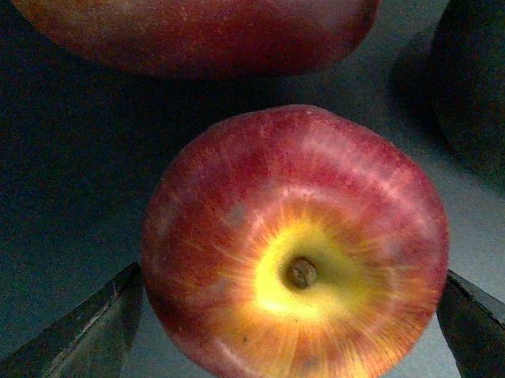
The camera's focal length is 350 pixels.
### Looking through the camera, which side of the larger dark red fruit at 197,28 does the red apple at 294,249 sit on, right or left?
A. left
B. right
B

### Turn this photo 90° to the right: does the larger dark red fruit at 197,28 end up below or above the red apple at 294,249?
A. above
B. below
A

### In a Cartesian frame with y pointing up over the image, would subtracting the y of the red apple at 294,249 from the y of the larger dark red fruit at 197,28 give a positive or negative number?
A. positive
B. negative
A

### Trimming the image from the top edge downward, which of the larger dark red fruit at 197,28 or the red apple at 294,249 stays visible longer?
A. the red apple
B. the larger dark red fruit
A

